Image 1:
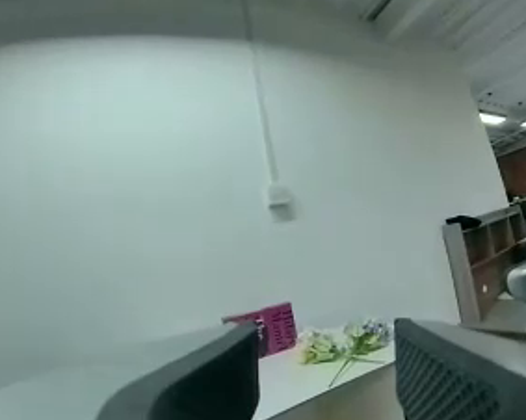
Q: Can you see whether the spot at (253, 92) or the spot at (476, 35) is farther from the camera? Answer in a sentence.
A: Between the spot at (476, 35) and the spot at (253, 92), the one that lies farther from the camera is the spot at (476, 35).
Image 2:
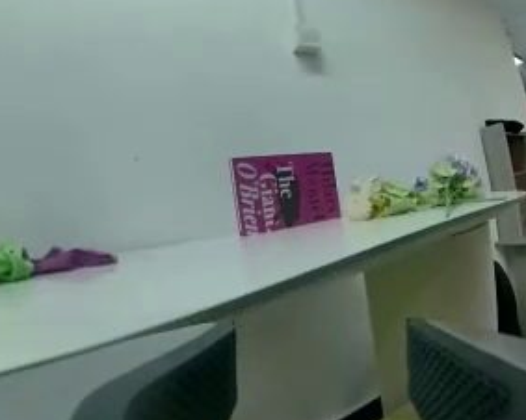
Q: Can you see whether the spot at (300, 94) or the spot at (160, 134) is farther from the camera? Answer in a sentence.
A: Between the spot at (300, 94) and the spot at (160, 134), the one lying at greater depth is the spot at (300, 94).
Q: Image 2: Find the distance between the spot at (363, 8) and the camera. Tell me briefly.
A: The depth of the spot at (363, 8) is 0.95 meters.
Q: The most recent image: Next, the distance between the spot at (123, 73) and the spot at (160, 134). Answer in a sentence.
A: Measured in 3D, the distance from the spot at (123, 73) to the spot at (160, 134) is 0.19 meters.
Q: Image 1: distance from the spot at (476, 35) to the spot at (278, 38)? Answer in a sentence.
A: Measured point to point, the spot at (476, 35) and the spot at (278, 38) are 1.82 meters apart.
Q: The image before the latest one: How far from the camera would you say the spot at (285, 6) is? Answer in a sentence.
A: The camera is separated from the spot at (285, 6) by 1.40 meters.
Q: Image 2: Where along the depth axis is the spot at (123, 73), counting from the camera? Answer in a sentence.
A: The estimated depth of the spot at (123, 73) from the camera is 0.65 meters.
